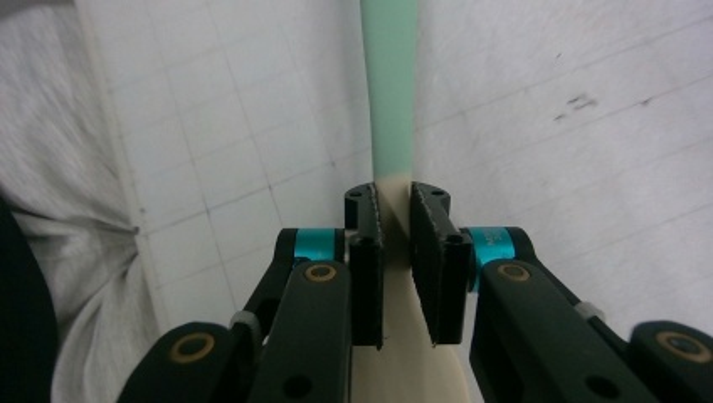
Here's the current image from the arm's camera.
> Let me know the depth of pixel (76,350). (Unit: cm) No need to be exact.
20 cm from the camera.
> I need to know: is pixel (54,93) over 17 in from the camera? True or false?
False.
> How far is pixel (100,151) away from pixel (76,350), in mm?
Close to 113 mm.
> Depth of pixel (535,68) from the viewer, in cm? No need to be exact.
13 cm.
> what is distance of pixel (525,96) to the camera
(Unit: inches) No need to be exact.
Its depth is about 5 in.
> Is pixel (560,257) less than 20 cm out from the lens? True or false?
True.
